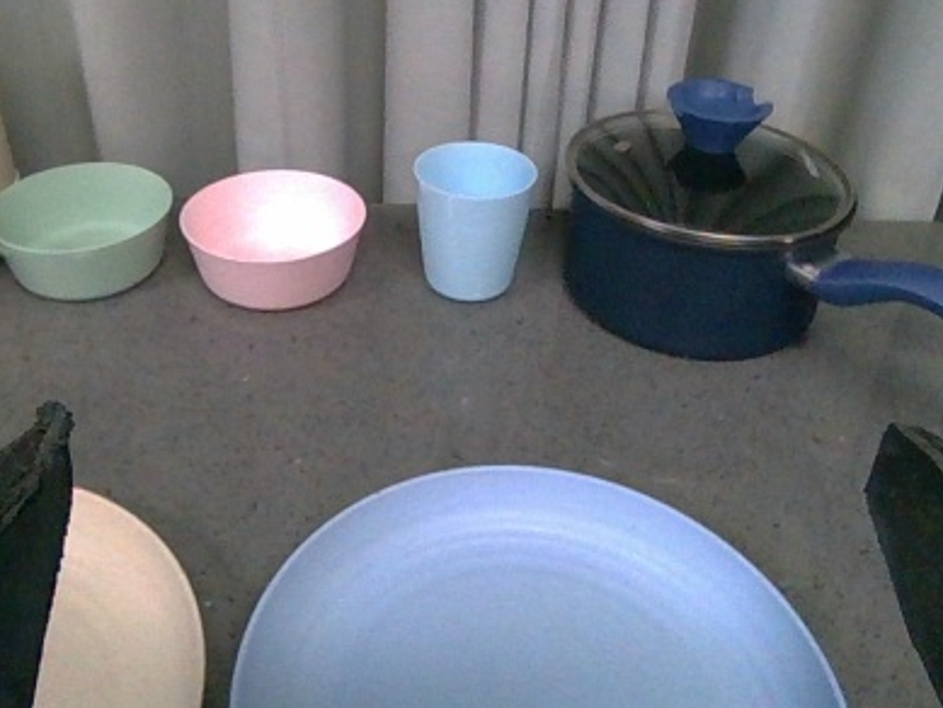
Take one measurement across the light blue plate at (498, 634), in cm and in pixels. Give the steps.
True size ≈ 22.0 cm
Edges: (246, 635), (810, 635)
Size in the image = 810 - 246 = 564 px
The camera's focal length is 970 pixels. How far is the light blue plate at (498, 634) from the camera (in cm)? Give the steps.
Depth = focal length × true size / size in the image = 970 × 22.0 / 564 = 37.8 cm
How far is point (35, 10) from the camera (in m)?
0.695
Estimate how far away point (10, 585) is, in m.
0.084
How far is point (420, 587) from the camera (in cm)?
41.7
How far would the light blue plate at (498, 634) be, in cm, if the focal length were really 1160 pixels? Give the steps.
Depth = focal length × true size / size in the image = 1160 × 22.0 / 564 = 45.2 cm
